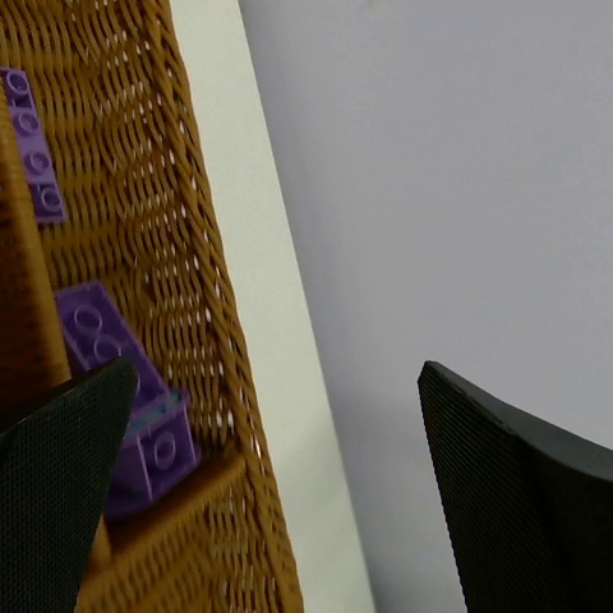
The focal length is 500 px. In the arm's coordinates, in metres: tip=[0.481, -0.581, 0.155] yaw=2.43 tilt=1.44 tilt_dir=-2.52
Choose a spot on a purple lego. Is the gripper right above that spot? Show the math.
Purple lego: pixel (98, 335)
Going straight down, the gripper lands at: (26, 407)
Gap right in the picture ≈ 0.011 m
Gap up in the picture ≈ 0.032 m
Picture right, in the arm's axes = (cos(yaw), sin(yaw)) = (cos(2.43), sin(2.43)) = (-0.757, 0.653)
Picture up, in the arm's axes = (-sin(yaw), cos(yaw)) = (-0.653, -0.757)
Move = gap right · picture right + gap up · picture up = 0.011 · (-0.757, 0.653) + 0.032 · (-0.653, -0.757) = (-0.029, -0.017) m
Target = tip + move = (0.481, -0.581) + (-0.029, -0.017) = (0.452, -0.598) m
Distance to move = √((-0.029)² + (-0.017)²) = 0.034 m
Lined up (within 0.02 m)? 0.034 ≥ 0.02, so no
